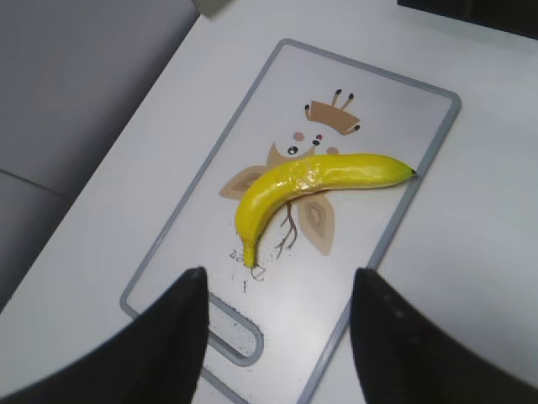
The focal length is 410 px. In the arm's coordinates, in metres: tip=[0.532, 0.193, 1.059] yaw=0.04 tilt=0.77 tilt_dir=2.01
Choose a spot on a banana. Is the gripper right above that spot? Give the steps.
Banana: pixel (307, 176)
Going straight down, the gripper lands at: (385, 327)
Error right in the picture ≈ -0.058 m
Error up in the picture ≈ 0.135 m
Picture right, in the arm's axes = (cos(yaw), sin(yaw)) = (cos(0.04), sin(0.04)) = (0.999, 0.040)
Picture up, in the arm's axes = (-sin(yaw), cos(yaw)) = (-0.040, 0.999)
Move = error right · picture right + error up · picture up = -0.058 · (0.999, 0.040) + 0.135 · (-0.040, 0.999) = (-0.063, 0.133) m
New position = tip + move = (0.532, 0.193) + (-0.063, 0.133) = (0.469, 0.326) m
Distance to move = √((-0.063)² + 0.133²) = 0.147 m
Lined up (within 0.02 m)? 0.147 ≥ 0.02, so no
